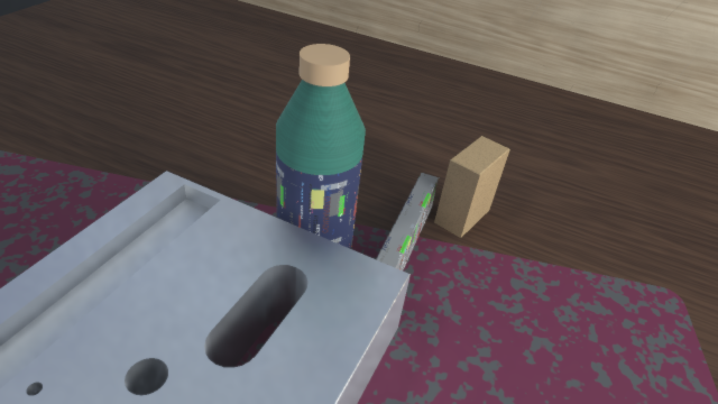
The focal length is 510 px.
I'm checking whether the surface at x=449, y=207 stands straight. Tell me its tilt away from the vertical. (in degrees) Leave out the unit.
0

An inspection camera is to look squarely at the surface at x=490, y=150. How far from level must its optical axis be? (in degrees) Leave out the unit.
90

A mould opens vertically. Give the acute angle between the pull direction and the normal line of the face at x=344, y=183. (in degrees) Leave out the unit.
90

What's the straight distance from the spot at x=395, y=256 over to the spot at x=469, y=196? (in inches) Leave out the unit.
3

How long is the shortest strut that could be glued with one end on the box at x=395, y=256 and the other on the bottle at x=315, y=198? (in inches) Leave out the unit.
1

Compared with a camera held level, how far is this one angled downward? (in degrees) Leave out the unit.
40

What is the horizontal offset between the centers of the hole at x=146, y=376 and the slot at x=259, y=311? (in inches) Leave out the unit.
3

